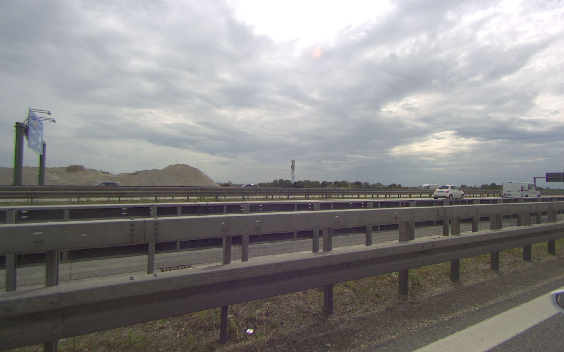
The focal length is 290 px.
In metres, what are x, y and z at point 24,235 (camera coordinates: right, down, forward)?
(-6.34, 1.35, 7.05)

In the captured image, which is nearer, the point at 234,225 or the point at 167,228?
the point at 167,228

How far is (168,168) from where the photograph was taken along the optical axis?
79.7 metres

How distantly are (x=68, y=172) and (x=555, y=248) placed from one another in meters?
87.9

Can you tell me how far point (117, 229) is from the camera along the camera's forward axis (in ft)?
26.7

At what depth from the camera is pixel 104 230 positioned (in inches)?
310

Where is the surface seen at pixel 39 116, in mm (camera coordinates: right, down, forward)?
(-31094, -7560, 36778)

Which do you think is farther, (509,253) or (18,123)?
(18,123)

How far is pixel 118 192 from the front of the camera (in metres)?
17.0

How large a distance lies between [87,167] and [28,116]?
165 feet

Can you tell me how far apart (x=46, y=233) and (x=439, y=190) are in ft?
96.0

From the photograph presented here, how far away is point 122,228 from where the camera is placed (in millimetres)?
8235

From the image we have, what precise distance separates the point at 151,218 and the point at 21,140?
35.9m

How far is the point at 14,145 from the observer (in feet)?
95.0

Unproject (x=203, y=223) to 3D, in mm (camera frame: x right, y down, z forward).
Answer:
(-2633, 1433, 9401)

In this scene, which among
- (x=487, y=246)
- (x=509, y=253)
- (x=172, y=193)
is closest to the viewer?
(x=487, y=246)

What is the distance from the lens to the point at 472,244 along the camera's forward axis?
171 inches

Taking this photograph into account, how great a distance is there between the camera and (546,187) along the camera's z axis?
5427cm

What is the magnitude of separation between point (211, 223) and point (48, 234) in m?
4.14

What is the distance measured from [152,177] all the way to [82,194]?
204ft

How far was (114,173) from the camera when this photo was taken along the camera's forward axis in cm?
7206

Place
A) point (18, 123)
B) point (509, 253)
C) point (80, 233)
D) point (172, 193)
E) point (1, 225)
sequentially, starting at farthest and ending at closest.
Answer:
point (18, 123) → point (172, 193) → point (80, 233) → point (509, 253) → point (1, 225)

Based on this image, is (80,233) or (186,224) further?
(186,224)
